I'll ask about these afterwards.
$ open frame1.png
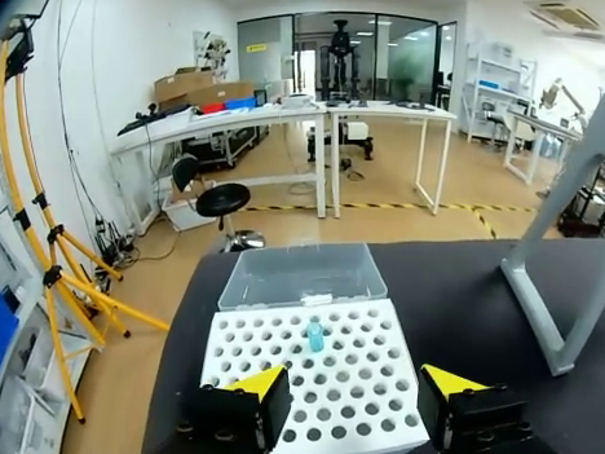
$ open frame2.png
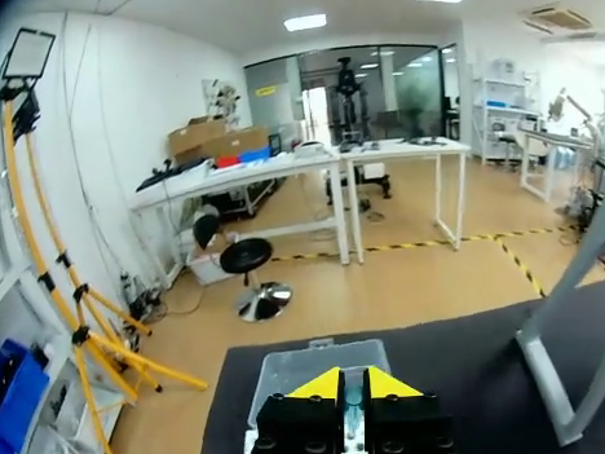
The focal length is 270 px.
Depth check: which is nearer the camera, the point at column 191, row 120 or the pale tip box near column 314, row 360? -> the pale tip box near column 314, row 360
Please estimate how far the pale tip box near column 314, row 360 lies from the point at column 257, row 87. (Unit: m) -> 5.89 metres
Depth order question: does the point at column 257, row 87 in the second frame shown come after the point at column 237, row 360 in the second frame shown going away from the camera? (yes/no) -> yes
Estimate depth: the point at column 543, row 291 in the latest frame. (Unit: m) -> 1.14 metres
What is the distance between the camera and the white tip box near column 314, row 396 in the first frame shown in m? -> 0.13 metres
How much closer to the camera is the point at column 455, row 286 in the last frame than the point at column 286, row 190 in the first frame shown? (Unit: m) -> 0.92 metres
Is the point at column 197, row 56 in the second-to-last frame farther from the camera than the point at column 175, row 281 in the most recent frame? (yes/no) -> yes
